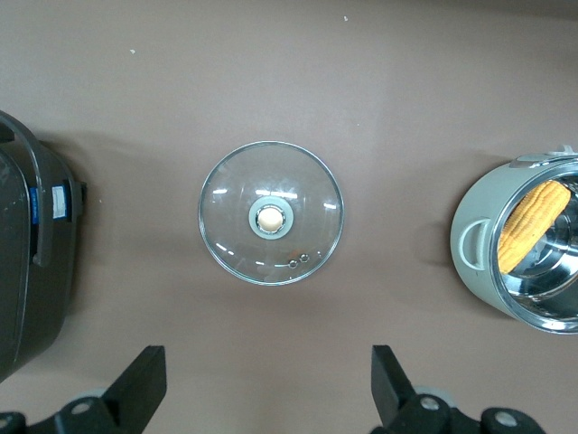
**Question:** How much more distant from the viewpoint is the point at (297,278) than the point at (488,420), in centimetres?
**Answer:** 49.0

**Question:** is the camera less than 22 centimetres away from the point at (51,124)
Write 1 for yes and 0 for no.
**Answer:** 0

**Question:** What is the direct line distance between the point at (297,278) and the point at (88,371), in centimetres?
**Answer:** 40.3

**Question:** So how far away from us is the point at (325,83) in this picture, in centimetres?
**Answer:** 55.5

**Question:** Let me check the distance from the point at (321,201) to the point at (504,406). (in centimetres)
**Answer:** 50.1

